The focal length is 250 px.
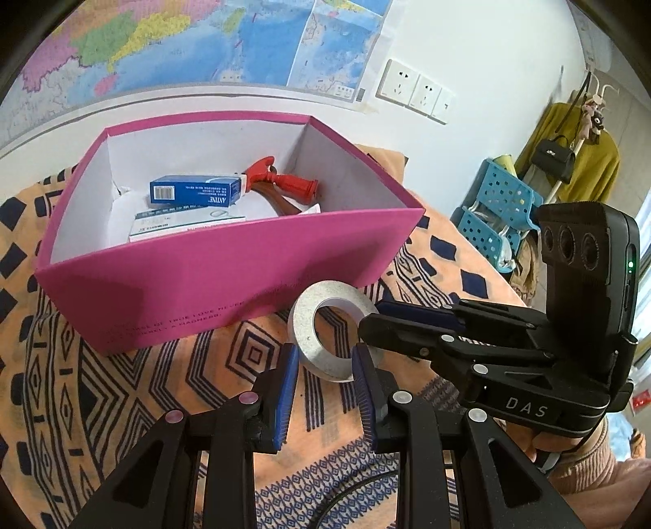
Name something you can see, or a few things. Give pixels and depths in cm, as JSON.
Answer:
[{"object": "pink box", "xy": [228, 269], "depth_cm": 14.3}, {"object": "white-and-green carton", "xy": [183, 222], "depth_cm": 20.2}]

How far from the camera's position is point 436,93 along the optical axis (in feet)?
1.309

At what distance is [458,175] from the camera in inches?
26.91

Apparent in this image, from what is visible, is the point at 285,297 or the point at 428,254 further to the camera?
the point at 428,254

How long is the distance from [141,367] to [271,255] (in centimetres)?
13.6

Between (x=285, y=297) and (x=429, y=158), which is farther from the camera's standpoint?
(x=429, y=158)

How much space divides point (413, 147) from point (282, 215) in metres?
0.420

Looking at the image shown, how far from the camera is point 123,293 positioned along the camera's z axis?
0.109m

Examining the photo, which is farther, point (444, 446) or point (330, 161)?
point (330, 161)

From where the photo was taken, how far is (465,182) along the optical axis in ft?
2.409

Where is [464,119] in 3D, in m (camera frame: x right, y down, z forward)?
(0.373, -0.454, 0.492)

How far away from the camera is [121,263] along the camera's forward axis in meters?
0.095

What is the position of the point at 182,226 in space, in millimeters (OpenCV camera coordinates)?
(-131, -54, 197)

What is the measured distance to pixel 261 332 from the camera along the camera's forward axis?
0.203m

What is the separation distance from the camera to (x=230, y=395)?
161 mm

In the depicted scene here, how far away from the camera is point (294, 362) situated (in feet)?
0.353

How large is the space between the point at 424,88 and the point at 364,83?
15.9cm

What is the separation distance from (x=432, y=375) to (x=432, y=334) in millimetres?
126
